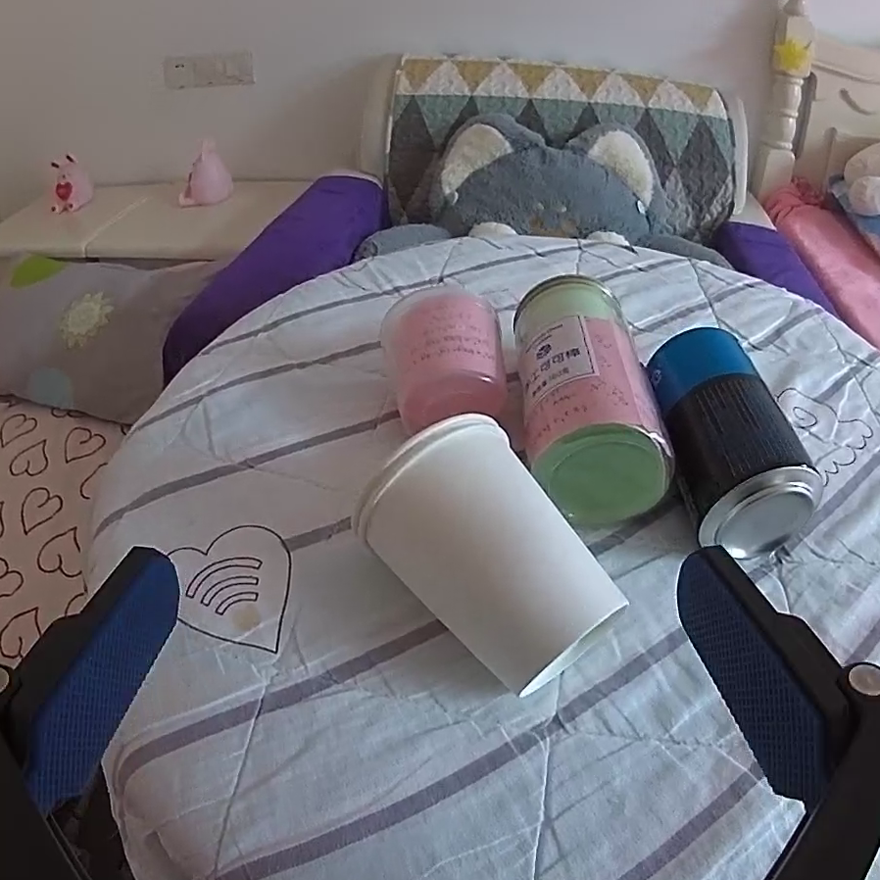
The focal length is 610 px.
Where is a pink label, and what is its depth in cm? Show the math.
Position in the image: (581, 371)
Edge pixels: (525, 394), (643, 369)
Span in pixels = √((643 - 525)² + (394 - 369)²) = 121 px
Actual span ≈ 5.7 cm
Depth = focal length · actual span / span in pixels = 610 · 5.7 / 121 = 28.7 cm
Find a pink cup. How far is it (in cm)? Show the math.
Position in the image: (439, 336)
Edge pixels: (388, 366), (501, 346)
Span in pixels = √((501 - 388)² + (366 - 346)²) = 115 px
Actual span ≈ 5.9 cm
Depth = focal length · actual span / span in pixels = 610 · 5.9 / 115 = 31.3 cm
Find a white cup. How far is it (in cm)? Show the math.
Position in the image: (450, 513)
Edge pixels: (429, 609), (546, 496)
Span in pixels = √((546 - 429)² + (609 - 496)²) = 163 px
Actual span ≈ 5.8 cm
Depth = focal length · actual span / span in pixels = 610 · 5.8 / 163 = 21.7 cm
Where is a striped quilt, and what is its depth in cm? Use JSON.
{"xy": [341, 809], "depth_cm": 16.4}
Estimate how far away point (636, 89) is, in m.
1.002
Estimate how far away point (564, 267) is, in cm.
47.9
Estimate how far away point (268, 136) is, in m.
1.319
